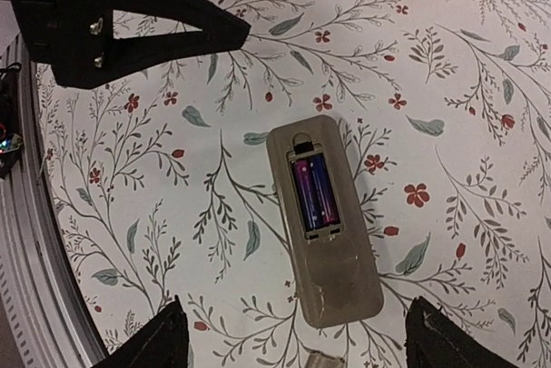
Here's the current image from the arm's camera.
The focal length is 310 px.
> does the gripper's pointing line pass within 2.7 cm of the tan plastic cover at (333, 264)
No
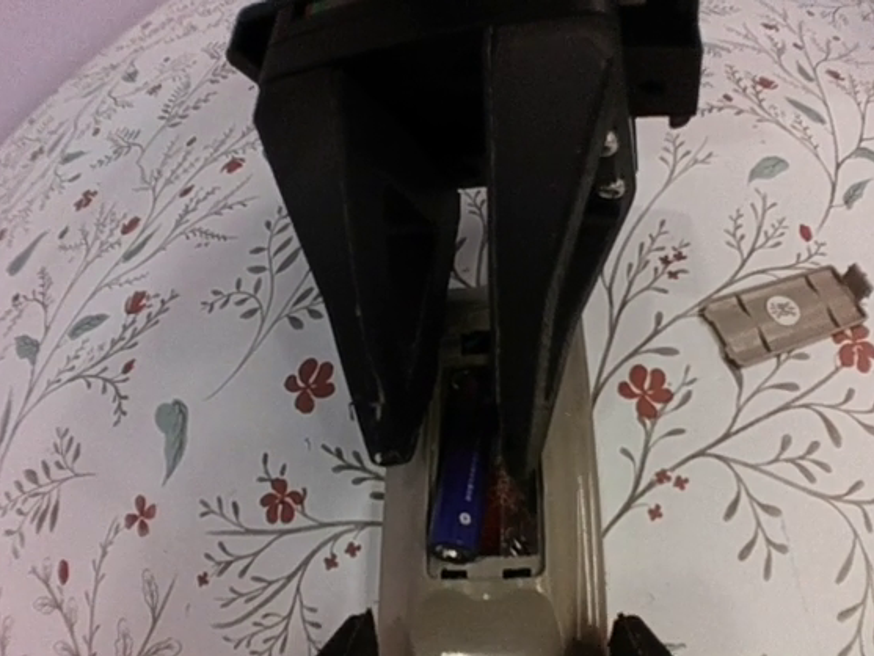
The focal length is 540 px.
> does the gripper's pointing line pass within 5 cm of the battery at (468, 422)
Yes
